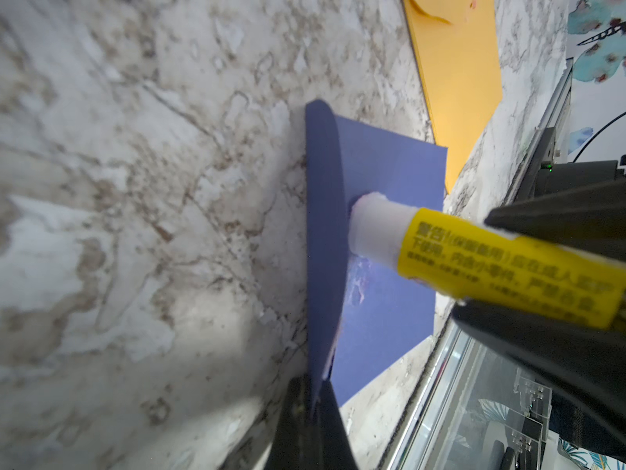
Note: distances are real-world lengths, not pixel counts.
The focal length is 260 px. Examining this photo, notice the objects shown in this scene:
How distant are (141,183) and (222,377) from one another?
0.054 m

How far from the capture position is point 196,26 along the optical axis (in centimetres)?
6.1

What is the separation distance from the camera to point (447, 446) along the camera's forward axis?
0.214 m

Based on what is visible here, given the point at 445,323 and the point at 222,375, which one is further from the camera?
the point at 445,323

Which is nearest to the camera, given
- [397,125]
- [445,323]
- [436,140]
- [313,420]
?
[313,420]

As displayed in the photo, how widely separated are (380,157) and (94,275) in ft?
0.341

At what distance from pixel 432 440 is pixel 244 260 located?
206mm

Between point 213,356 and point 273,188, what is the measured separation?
49 millimetres

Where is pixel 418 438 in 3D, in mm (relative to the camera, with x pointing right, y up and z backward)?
(69, -125, -173)

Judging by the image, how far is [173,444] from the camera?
67mm

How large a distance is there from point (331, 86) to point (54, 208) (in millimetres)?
84

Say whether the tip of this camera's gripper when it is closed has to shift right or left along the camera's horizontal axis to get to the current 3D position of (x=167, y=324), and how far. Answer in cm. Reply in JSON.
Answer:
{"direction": "left", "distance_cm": 3.3}

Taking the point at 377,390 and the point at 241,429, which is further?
the point at 377,390

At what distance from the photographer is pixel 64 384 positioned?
51 millimetres

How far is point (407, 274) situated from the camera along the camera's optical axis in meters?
0.085

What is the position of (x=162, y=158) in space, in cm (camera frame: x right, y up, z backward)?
(-3.5, 1.6, -5.9)

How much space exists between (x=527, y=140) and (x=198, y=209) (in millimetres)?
372

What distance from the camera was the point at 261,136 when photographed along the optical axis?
7.6 centimetres

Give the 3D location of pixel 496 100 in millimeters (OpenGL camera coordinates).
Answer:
(143, 98, -212)

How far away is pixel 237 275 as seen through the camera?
0.075m

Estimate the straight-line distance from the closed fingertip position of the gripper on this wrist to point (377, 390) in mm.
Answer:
61

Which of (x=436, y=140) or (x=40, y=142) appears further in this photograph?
(x=436, y=140)

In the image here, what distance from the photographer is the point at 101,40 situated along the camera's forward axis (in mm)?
50

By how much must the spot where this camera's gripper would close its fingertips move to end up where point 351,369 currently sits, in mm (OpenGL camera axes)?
(20, -3, -21)

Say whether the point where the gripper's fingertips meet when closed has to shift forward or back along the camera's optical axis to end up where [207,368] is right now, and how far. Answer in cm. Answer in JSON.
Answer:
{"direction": "back", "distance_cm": 2.2}

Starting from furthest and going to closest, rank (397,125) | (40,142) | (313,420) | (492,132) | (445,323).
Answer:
(492,132)
(445,323)
(397,125)
(313,420)
(40,142)

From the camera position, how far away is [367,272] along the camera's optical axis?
4.50 inches
